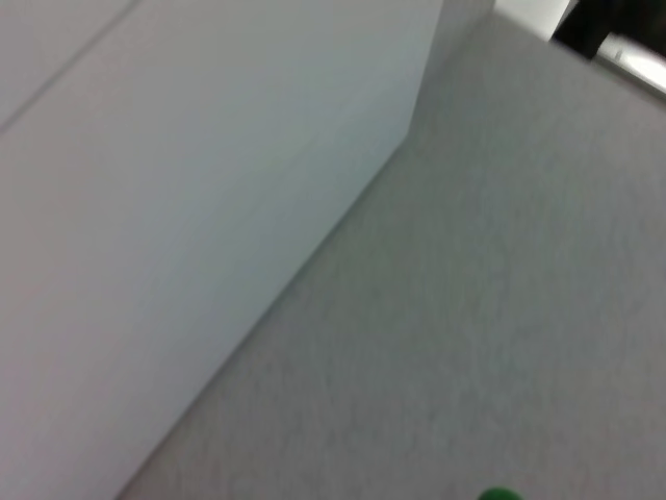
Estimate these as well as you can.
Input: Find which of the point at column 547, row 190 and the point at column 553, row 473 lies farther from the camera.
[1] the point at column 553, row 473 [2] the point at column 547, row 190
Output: [2] the point at column 547, row 190
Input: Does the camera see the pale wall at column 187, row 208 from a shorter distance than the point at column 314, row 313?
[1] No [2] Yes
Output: [2] Yes
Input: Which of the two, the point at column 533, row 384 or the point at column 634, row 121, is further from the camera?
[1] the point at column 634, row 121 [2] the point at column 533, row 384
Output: [1] the point at column 634, row 121
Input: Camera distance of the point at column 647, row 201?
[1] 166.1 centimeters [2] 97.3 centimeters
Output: [2] 97.3 centimeters
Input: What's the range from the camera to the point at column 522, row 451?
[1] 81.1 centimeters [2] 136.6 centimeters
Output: [1] 81.1 centimeters
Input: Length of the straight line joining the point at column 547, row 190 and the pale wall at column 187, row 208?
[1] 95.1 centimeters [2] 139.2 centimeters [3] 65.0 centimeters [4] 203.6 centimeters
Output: [3] 65.0 centimeters
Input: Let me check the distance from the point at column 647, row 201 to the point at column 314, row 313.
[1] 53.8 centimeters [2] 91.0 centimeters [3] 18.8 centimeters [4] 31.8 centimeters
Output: [1] 53.8 centimeters
